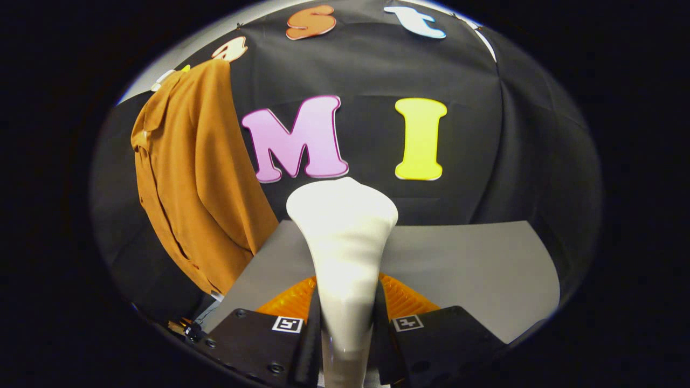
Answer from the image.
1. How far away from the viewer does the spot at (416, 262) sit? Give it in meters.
0.217
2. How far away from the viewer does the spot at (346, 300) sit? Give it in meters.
0.094
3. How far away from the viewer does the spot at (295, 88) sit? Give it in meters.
0.442
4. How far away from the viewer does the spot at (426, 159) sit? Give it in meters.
0.550
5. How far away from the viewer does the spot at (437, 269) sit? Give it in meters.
0.201
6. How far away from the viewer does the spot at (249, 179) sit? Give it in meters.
0.235
